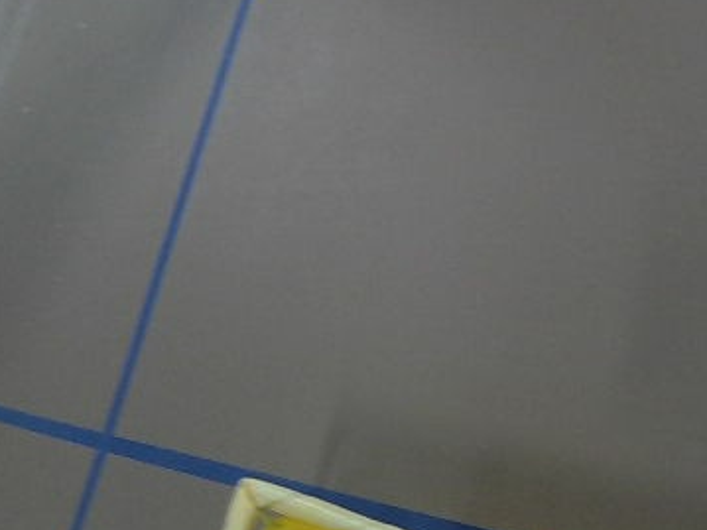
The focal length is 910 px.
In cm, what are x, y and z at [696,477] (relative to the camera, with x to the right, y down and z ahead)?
(12.5, 7.8, 32.0)

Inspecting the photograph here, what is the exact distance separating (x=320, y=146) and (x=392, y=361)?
144 mm

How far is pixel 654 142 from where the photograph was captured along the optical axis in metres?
0.375

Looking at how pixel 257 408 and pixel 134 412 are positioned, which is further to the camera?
pixel 134 412

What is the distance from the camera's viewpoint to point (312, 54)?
1.786 ft

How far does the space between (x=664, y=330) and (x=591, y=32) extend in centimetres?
15.2

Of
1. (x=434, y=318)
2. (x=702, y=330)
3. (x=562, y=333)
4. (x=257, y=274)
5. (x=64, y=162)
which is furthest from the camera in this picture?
(x=64, y=162)

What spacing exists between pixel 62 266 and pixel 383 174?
0.905 ft

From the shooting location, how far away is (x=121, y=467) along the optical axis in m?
0.536

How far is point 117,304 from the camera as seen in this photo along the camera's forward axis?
23.22 inches

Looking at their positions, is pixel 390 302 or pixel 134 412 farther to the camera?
pixel 134 412

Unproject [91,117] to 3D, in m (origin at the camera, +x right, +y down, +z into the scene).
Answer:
(-0.188, -0.107, 0.686)

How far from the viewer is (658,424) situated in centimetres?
33.6

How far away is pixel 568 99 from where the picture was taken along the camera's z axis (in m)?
0.412

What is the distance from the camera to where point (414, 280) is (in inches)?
17.22

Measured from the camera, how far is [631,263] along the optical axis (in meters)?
0.364

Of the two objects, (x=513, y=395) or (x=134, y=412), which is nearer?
(x=513, y=395)

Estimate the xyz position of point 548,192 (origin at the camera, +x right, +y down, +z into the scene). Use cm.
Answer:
(8.8, -3.3, 40.3)

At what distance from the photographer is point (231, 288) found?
20.60 inches

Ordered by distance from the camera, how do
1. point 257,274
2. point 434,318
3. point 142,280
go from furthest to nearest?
point 142,280, point 257,274, point 434,318

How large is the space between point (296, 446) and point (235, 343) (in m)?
0.080

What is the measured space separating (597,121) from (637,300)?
0.088 metres
